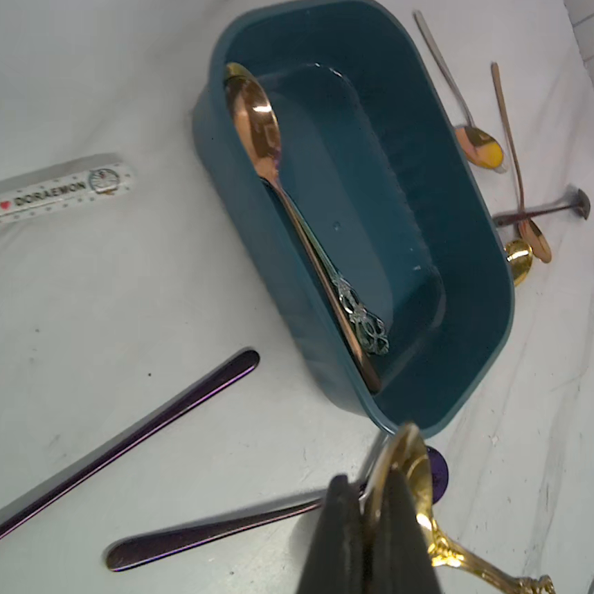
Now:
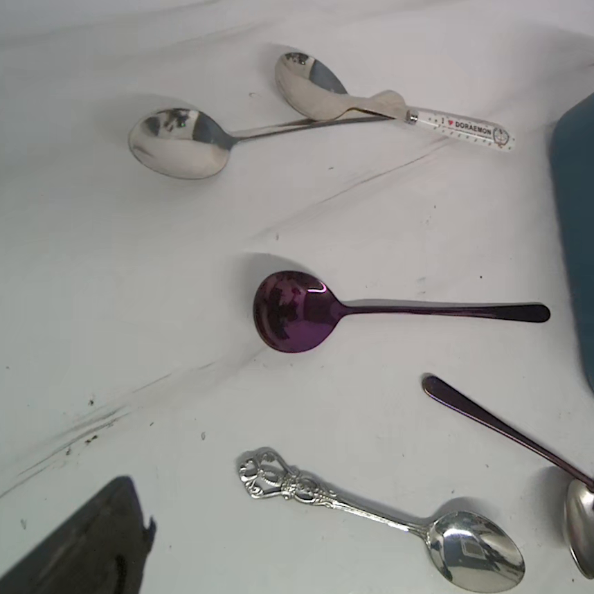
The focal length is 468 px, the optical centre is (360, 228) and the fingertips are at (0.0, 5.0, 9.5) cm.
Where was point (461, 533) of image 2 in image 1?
out of view
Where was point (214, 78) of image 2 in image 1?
out of view
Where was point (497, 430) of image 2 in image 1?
[225, 534]
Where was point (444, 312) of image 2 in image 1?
[104, 462]
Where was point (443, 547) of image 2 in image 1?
out of view
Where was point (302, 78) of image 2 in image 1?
out of view
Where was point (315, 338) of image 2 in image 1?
out of view
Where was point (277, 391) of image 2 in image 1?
out of view
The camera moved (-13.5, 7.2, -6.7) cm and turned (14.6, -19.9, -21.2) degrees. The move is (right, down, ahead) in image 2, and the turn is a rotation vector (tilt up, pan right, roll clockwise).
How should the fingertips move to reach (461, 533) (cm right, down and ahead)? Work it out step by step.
Same point in image 1: out of view, so can't triangulate
Depth ≈ 25.9 cm
Right of the camera ≈ 5.6 cm
Down from the camera ≈ 15.8 cm
Offset = (right, down, depth) - fingertips = (5.6, 15.8, 25.9) - (0.0, 5.0, 9.5) = (5.6, 10.8, 16.4) cm
Between the fingers? no
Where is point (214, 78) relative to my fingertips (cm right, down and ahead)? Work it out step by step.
Same point in image 1: out of view, so can't triangulate
Depth ≈ 26.1 cm
Right of the camera ≈ -8.2 cm
Down from the camera ≈ -7.8 cm
Offset = (right, down, depth) - fingertips = (-8.2, -7.8, 26.1) - (0.0, 5.0, 9.5) = (-8.2, -12.8, 16.6) cm
Between the fingers? no
